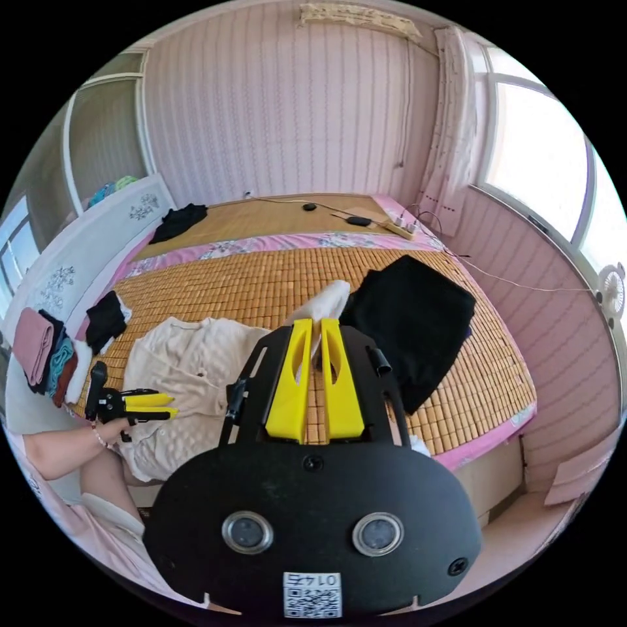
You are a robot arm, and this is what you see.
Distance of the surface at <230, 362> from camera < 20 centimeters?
no
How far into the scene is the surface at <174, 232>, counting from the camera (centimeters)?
around 100.2 centimeters
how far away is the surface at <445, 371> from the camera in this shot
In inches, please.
around 12.5 inches
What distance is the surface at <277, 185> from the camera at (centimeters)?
around 135.3 centimeters
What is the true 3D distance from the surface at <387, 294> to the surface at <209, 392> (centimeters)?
around 48.0 centimeters
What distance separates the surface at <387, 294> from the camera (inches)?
around 15.4 inches
